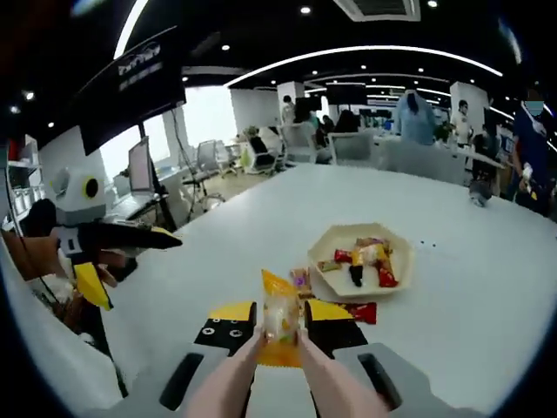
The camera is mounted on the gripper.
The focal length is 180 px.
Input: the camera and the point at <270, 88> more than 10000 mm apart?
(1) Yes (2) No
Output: (2)
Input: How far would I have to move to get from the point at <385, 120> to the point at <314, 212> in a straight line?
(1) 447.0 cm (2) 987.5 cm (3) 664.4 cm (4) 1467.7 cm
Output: (3)
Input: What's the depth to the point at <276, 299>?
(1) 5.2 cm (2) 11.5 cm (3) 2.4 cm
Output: (2)
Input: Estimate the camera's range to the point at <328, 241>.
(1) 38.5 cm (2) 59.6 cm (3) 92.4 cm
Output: (1)
